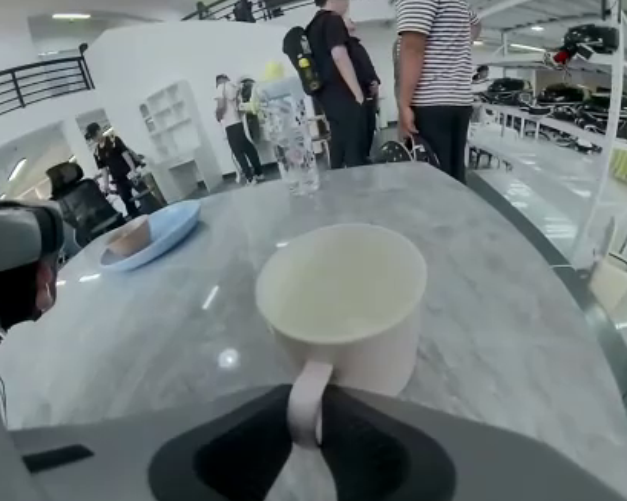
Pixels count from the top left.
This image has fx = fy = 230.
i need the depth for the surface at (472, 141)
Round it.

7 ft

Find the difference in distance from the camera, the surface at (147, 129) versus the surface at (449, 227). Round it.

11 ft

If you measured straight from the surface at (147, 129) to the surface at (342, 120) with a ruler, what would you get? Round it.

13 ft

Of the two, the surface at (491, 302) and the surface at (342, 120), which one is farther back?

the surface at (342, 120)

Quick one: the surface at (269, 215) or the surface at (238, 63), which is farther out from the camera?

the surface at (238, 63)

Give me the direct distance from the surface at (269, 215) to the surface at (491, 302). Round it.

1 ft

